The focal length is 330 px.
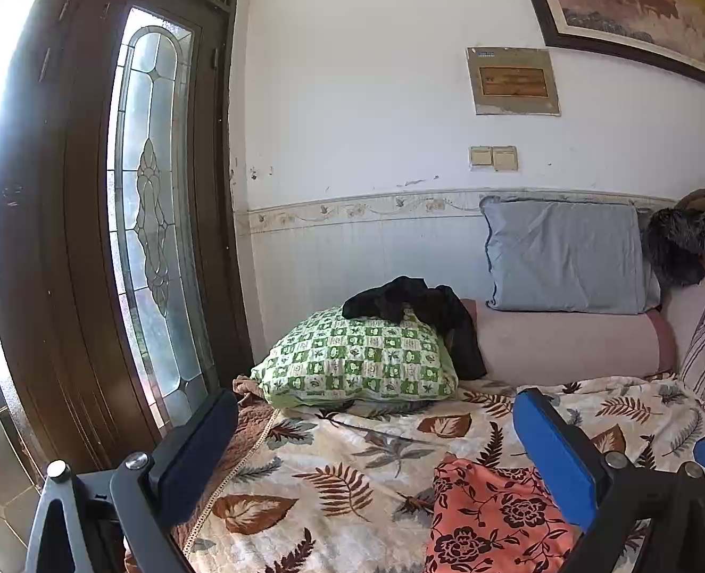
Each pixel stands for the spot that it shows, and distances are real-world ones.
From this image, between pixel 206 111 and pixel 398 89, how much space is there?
762mm

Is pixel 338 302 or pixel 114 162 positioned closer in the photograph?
pixel 114 162

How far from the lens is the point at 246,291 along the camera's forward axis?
138.5cm

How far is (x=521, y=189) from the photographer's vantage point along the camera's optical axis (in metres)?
1.00

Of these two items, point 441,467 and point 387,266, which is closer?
point 441,467

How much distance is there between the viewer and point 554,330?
0.83 metres

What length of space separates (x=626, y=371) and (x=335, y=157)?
4.148 ft

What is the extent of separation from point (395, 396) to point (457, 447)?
0.21 meters

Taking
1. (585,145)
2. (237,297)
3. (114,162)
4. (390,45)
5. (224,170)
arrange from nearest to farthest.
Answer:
(114,162)
(585,145)
(390,45)
(224,170)
(237,297)

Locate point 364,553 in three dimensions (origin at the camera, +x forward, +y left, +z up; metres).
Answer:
(0.384, -0.010, -0.414)

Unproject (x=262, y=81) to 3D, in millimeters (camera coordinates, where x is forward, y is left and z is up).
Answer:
(1224, 420, 924)

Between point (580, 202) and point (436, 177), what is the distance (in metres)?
0.52

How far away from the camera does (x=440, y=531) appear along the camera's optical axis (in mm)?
370

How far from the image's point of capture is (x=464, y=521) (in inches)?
14.87

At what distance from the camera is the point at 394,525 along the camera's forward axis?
44.3 cm

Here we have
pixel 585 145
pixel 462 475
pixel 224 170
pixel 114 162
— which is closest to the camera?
pixel 462 475

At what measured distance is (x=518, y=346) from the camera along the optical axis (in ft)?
2.75

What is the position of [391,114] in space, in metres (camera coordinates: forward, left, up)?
(1.094, -0.136, 0.642)

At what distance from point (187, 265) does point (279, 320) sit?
0.50 meters

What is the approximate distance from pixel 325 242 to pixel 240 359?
63.4cm

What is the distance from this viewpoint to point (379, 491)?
1.743 feet

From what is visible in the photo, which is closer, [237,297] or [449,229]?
[449,229]

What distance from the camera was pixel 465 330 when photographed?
2.970 feet
